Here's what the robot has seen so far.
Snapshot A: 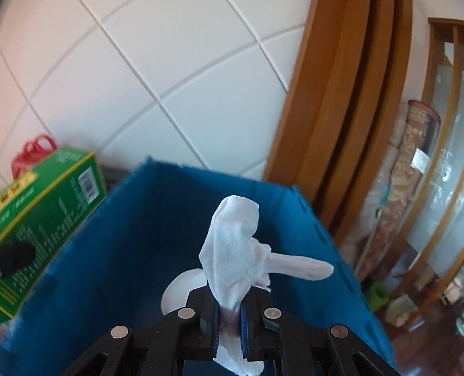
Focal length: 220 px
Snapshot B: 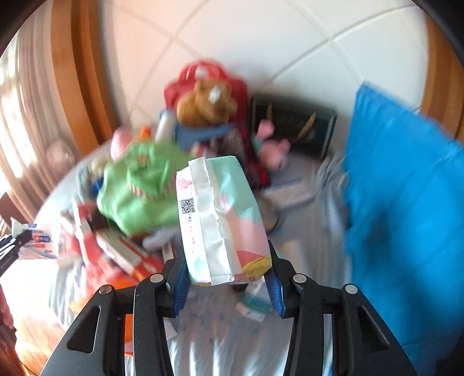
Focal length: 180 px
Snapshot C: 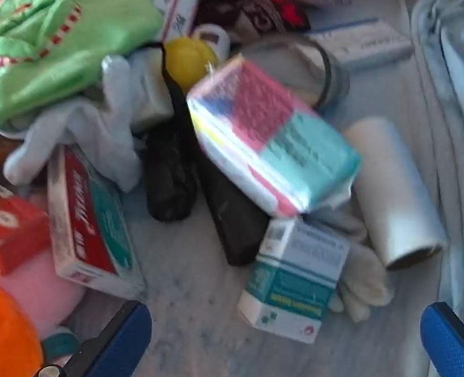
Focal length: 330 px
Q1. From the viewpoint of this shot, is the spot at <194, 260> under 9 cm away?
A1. No.

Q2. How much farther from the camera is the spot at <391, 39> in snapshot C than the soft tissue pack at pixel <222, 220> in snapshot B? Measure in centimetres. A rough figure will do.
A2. 20 cm.

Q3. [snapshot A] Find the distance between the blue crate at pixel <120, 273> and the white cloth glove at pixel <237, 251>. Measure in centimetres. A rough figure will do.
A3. Roughly 35 cm.

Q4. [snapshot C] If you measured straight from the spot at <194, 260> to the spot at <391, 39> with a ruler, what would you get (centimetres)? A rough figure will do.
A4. Roughly 29 cm.

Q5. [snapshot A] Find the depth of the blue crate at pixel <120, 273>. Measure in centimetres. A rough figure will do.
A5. Roughly 34 cm.

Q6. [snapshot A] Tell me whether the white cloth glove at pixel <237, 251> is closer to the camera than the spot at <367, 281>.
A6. Yes.

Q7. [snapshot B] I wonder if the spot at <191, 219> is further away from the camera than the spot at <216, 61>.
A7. No.

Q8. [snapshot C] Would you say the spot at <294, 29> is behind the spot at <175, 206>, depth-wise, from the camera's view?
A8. Yes.

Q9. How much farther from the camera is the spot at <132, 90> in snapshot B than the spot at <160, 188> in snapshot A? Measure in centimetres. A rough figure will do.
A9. 12 cm.

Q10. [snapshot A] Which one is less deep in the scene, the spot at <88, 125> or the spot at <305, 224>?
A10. The spot at <305, 224>.

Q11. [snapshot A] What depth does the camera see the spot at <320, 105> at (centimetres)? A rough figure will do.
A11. Roughly 65 cm.

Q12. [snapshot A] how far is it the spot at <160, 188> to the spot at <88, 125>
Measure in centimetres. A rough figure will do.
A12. Roughly 42 cm.

